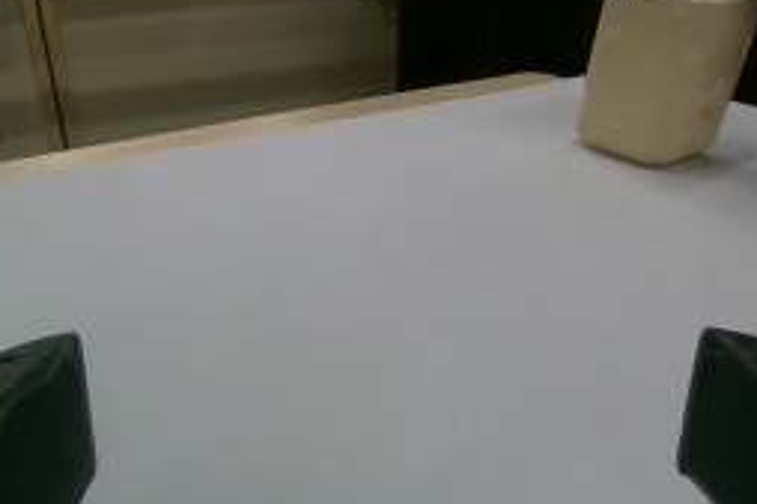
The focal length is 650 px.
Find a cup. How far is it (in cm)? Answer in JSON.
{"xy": [672, 40], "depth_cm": 40.8}
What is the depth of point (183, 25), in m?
1.493
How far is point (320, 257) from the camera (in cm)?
33.2
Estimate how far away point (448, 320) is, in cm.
28.8
